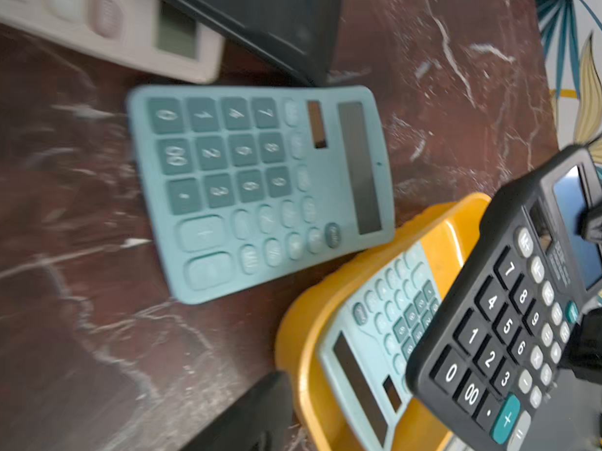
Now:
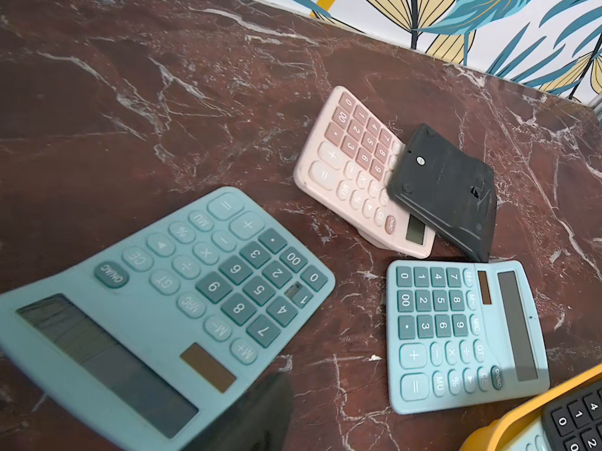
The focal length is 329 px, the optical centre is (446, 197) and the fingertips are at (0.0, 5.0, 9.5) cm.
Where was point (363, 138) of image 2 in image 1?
out of view
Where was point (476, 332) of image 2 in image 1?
[304, 187]
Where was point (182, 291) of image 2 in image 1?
out of view
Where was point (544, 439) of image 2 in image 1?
[386, 281]
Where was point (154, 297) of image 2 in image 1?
out of view
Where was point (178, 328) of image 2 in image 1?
out of view
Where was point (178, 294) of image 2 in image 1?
out of view
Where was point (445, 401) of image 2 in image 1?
[260, 276]
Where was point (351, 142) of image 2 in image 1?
out of view
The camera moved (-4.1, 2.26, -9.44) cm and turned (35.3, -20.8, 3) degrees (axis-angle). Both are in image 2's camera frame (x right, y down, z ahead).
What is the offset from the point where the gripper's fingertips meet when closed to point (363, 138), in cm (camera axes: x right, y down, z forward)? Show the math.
Match in image 1: out of view, so can't triangulate
Estimated depth ≈ 32.0 cm
Right of the camera ≈ -8.1 cm
Down from the camera ≈ -5.4 cm
From the fingertips = (right, down, depth) − fingertips = (-8.1, -5.4, 32.0) − (0.0, 5.0, 9.5) = (-8.1, -10.4, 22.5) cm
Between the fingers? no
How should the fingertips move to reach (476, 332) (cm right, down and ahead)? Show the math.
Match in image 1: (304, 187)
Lens distortion: small, but non-square pixels can throw off triangulation
Estimated depth ≈ 30.7 cm
Right of the camera ≈ 2.8 cm
Down from the camera ≈ 11.8 cm
From the fingertips = (right, down, depth) − fingertips = (2.8, 11.8, 30.7) − (0.0, 5.0, 9.5) = (2.8, 6.8, 21.2) cm
Between the fingers? no
